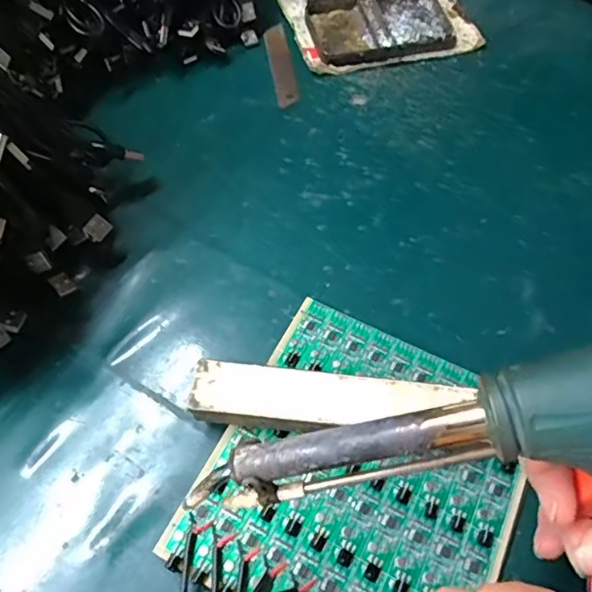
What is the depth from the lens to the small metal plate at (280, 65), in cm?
43.6
